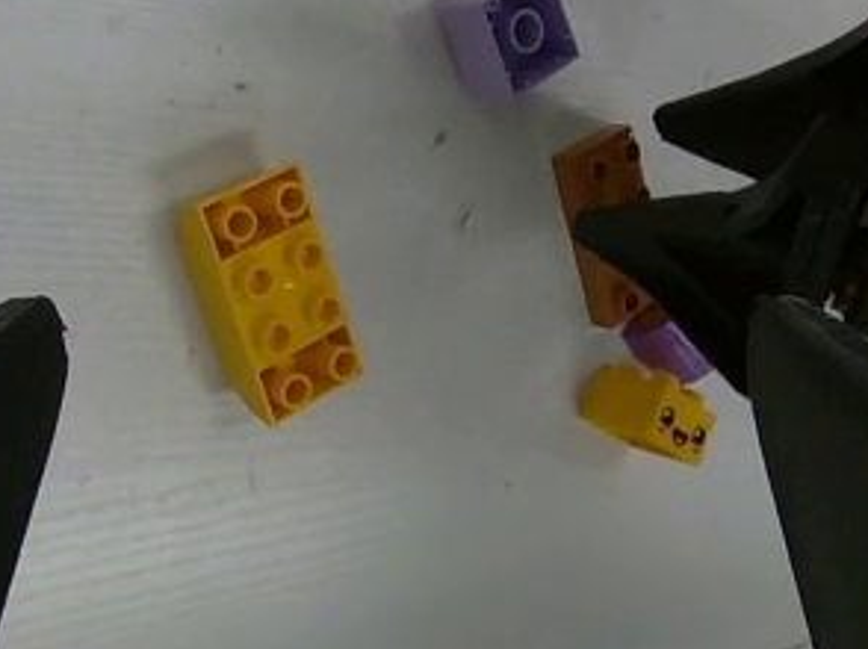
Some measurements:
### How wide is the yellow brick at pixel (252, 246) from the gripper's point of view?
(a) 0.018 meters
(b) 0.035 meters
b

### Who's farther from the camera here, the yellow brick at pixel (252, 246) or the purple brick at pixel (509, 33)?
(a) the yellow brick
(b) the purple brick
b

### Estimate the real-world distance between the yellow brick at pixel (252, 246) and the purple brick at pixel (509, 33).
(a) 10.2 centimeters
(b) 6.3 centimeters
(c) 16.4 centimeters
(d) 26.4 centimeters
a

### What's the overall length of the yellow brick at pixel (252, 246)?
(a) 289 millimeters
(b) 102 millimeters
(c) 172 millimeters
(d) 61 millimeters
d

